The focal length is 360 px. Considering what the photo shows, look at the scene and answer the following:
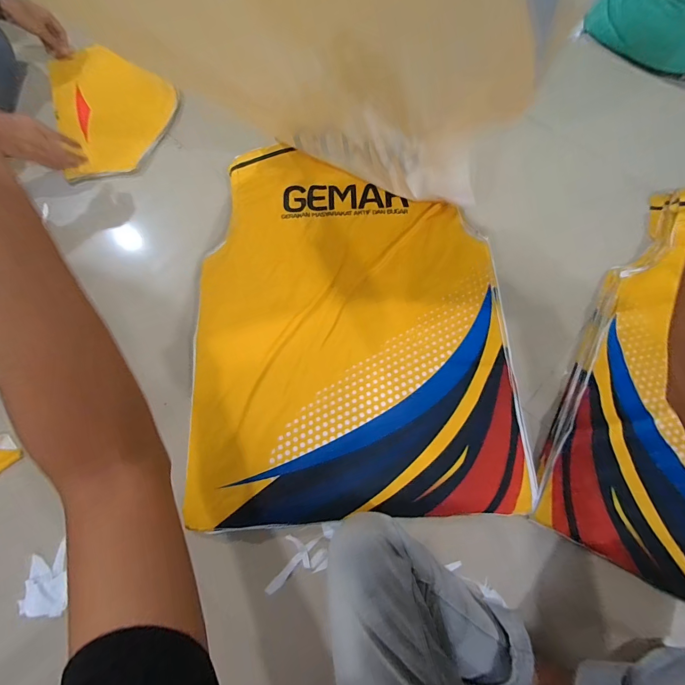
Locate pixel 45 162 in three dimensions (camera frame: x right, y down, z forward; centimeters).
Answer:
(-63.1, -38.3, 77.6)

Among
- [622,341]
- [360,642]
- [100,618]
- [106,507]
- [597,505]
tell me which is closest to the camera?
[100,618]

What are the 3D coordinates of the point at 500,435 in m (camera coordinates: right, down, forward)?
(0.277, 0.162, 0.615)

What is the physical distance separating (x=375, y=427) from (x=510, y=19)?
1.942 ft

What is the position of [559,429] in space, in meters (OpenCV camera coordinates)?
(0.391, 0.156, 0.632)

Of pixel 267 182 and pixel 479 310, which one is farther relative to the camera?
pixel 267 182

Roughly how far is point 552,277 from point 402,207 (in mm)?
337

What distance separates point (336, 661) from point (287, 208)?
787 millimetres

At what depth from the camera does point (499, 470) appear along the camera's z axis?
1.972ft

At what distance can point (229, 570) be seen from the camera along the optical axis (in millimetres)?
603

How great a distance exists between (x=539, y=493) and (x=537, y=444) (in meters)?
0.084

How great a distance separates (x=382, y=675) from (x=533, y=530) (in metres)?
0.314

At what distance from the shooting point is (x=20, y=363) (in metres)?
0.245

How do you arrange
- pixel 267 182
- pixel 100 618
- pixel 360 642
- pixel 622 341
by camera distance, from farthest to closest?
1. pixel 267 182
2. pixel 622 341
3. pixel 360 642
4. pixel 100 618

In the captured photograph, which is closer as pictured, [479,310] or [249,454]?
[249,454]

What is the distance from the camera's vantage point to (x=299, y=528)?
0.615 metres

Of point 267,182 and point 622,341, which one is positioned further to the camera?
point 267,182

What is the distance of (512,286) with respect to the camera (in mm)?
738

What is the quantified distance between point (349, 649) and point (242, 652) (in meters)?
0.215

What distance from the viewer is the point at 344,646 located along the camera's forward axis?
18.51 inches

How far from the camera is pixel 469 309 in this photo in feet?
2.241

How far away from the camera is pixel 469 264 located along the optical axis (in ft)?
2.332

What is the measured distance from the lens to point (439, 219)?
0.747 m
